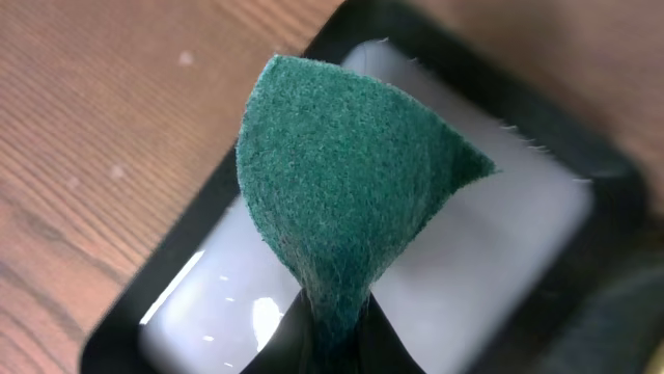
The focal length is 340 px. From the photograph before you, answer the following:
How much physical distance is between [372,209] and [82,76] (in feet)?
0.847

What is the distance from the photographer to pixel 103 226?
22.7 centimetres

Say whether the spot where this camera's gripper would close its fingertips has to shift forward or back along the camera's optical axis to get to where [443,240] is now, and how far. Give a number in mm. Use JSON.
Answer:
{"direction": "forward", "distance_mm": 106}

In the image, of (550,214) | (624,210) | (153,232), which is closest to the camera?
(624,210)

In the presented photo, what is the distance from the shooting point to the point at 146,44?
0.757ft

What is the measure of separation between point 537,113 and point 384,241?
14.7 cm

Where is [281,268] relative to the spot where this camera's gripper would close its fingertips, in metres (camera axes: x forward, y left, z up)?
(0.114, 0.032, -0.017)

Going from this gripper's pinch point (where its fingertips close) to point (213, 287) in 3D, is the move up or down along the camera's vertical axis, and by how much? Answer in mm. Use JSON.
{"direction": "down", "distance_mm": 29}

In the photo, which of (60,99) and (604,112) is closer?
(604,112)

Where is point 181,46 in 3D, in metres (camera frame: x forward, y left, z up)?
(0.228, 0.105, 0.096)

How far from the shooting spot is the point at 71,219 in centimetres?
22.9

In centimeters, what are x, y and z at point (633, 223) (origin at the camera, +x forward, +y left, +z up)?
(16.4, -14.6, -1.8)

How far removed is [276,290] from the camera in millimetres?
209

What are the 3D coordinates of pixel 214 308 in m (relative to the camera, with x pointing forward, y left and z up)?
(0.212, 0.076, -0.076)

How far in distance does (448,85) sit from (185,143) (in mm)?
173

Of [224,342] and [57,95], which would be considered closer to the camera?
[224,342]

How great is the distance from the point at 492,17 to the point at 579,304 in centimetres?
17.2

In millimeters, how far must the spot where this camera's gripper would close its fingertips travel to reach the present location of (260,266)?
125

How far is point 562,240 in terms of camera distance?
0.194 m

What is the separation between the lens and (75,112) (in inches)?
9.18

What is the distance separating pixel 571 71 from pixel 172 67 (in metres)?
0.256

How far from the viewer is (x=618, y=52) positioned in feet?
0.661

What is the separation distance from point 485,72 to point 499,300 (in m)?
0.130

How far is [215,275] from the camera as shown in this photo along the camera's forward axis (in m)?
0.212

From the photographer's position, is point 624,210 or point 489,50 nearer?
point 624,210

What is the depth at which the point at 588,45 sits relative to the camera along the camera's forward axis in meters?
0.203

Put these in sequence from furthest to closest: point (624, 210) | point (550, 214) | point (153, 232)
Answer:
point (153, 232)
point (550, 214)
point (624, 210)
